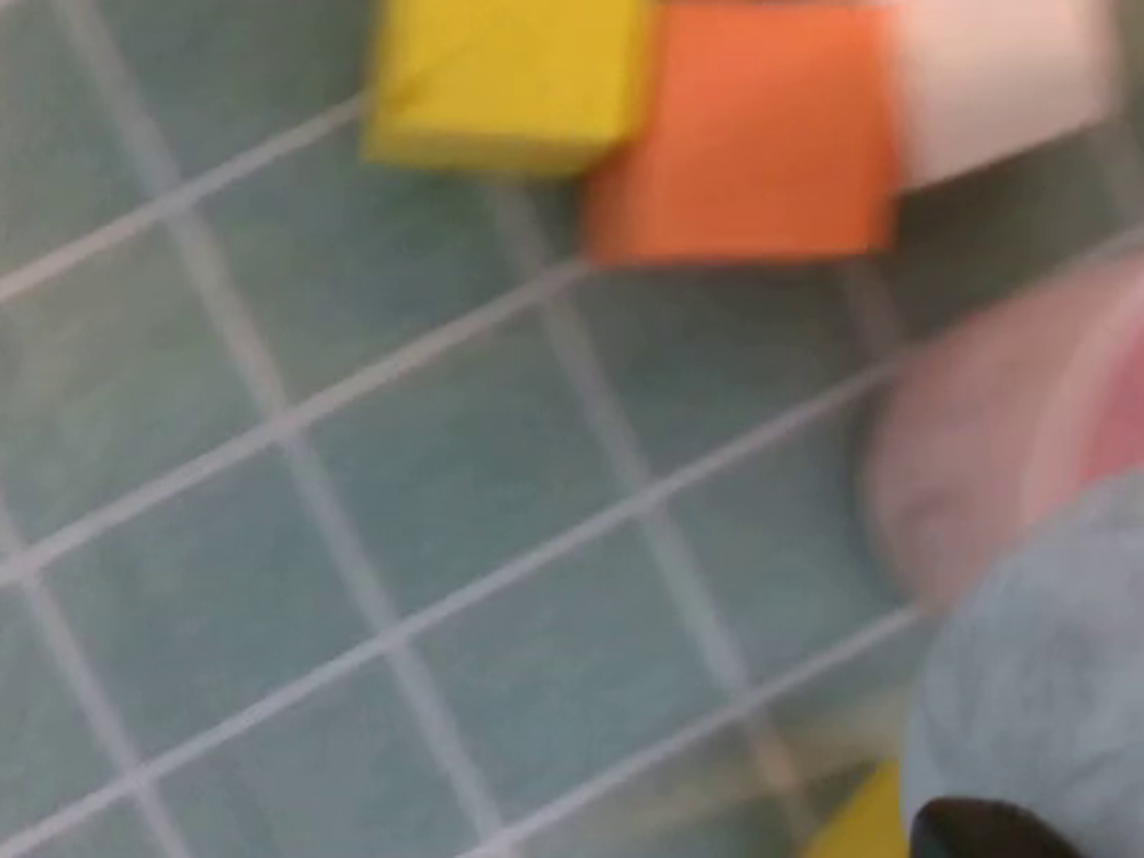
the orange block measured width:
4 centimeters
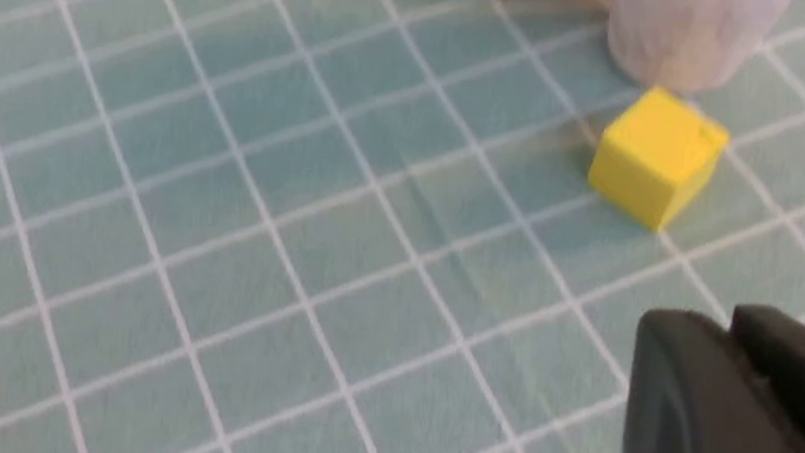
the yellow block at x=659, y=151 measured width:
5 centimeters
